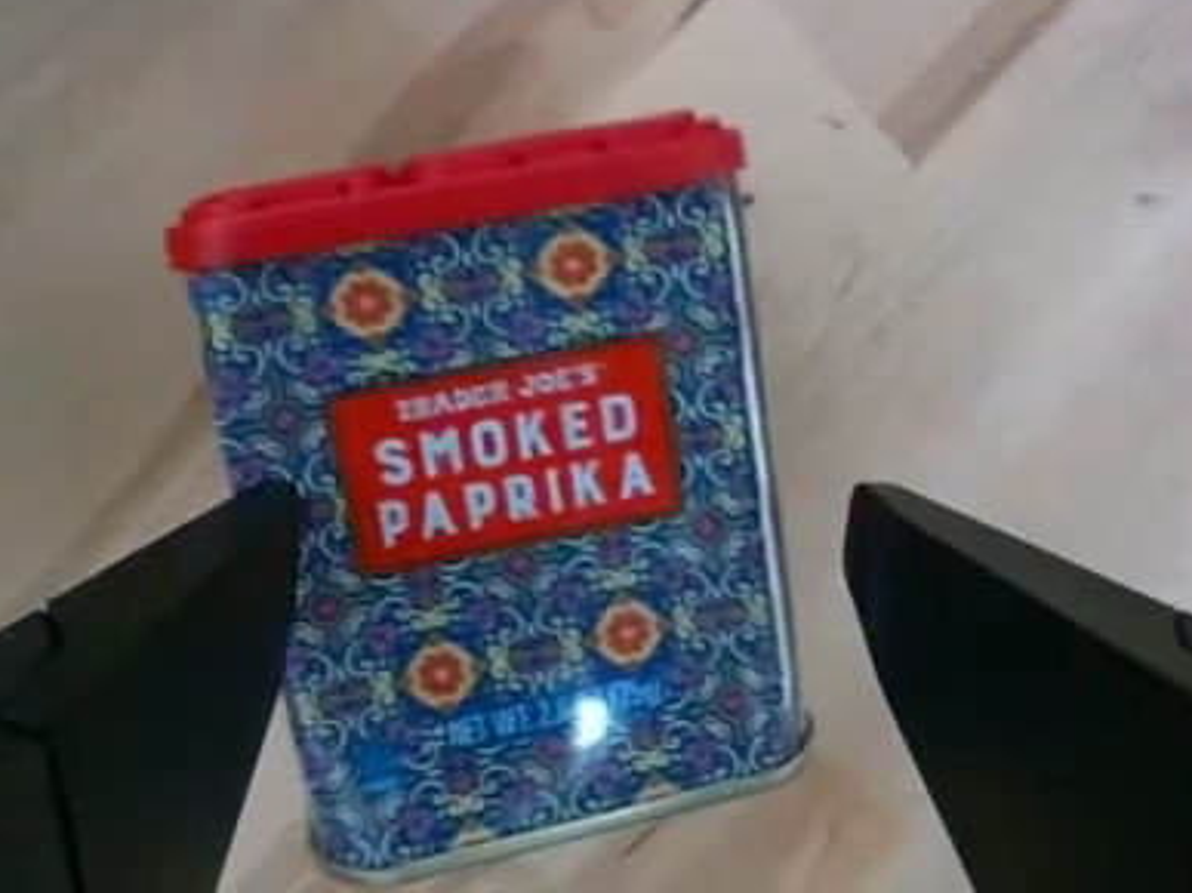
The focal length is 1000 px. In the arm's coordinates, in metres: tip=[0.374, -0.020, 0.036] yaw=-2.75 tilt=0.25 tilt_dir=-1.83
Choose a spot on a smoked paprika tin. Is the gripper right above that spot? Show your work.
Smoked paprika tin: pixel (478, 340)
Where the gripper would land: (574, 510)
Offset right in the image ~ -0.010 m
Offset up in the image ~ 0.019 m
Image right, in the arm's axes = (cos(yaw), sin(yaw)) = (cos(-2.75), sin(-2.75)) = (-0.924, -0.382)
Image up, in the arm's axes = (-sin(yaw), cos(yaw)) = (0.382, -0.924)
Move = offset right * image right + offset up * image up = -0.010 * (-0.924, -0.382) + 0.019 * (0.382, -0.924) = (0.016, -0.014) m
Target = tip + move = (0.374, -0.020) + (0.016, -0.014) = (0.390, -0.034) m
Distance to move = sqrt(0.016**2 + (-0.014)**2) = 0.021 m
Lined up (within 0.02 m)? 0.021 >= 0.02, so no
